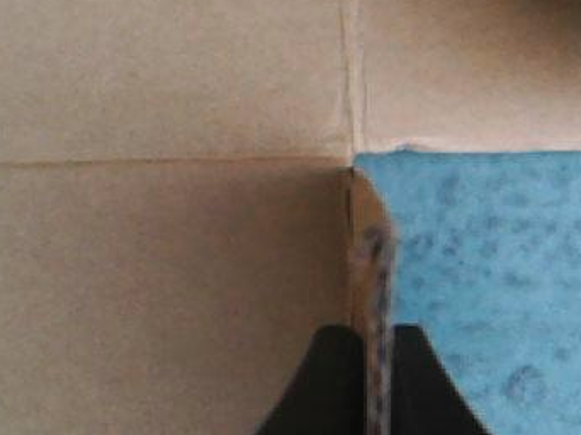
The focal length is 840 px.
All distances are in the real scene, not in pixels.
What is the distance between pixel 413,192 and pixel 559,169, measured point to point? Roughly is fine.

Estimated: 3 centimetres.

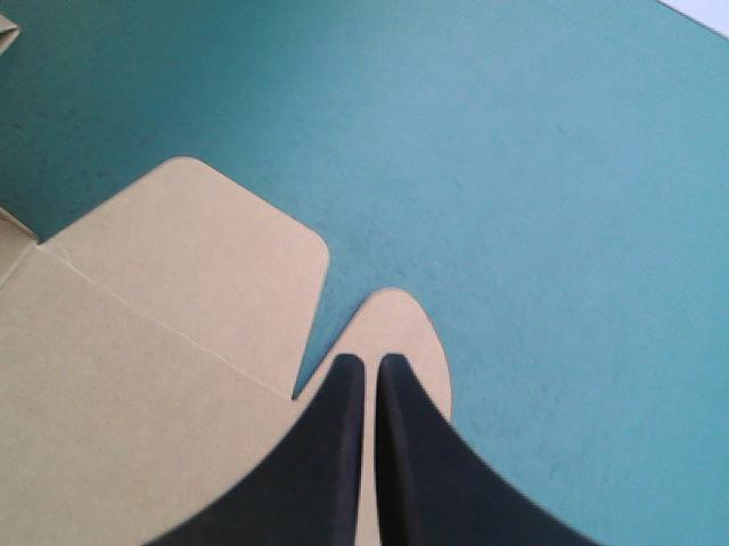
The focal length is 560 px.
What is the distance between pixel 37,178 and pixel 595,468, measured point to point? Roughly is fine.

Estimated: 40 centimetres.

